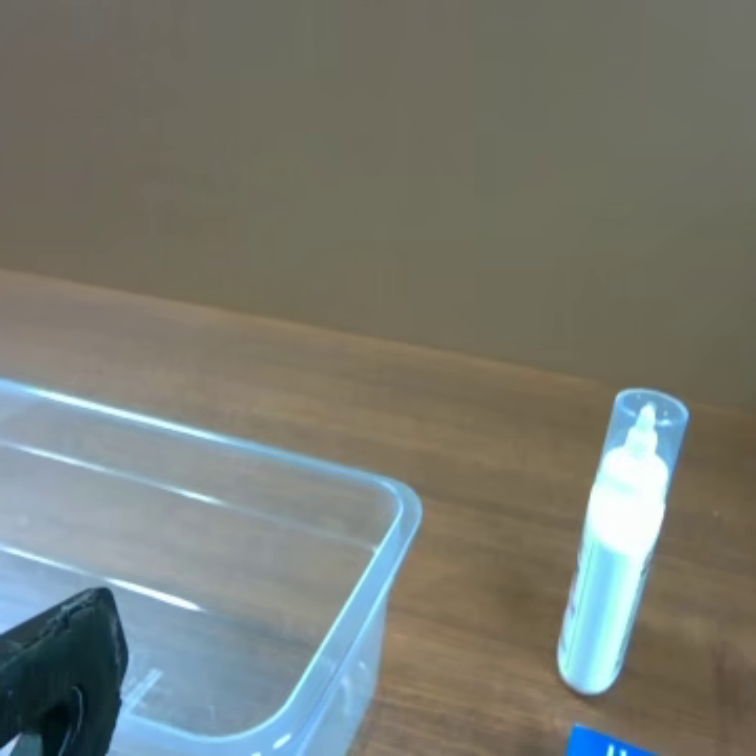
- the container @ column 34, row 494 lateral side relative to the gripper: Left
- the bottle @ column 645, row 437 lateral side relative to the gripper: Right
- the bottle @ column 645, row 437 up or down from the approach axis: Down
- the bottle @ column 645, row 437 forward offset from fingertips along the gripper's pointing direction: 16 cm
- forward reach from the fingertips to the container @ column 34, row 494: 25 cm
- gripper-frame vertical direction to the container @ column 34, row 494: Down
